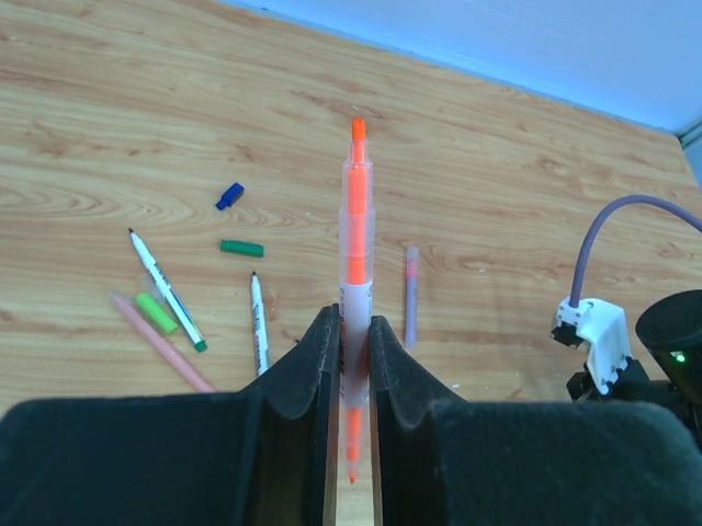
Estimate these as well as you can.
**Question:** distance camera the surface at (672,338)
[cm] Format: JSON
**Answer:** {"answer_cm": 28.1}

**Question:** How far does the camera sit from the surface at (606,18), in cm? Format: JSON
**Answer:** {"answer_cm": 63.8}

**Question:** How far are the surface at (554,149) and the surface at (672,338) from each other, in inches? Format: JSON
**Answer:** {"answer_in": 18.8}

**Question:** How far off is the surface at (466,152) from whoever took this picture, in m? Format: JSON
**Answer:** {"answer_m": 0.607}

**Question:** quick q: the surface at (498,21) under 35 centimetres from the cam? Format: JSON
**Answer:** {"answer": false}

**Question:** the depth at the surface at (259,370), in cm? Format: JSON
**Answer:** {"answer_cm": 38.2}

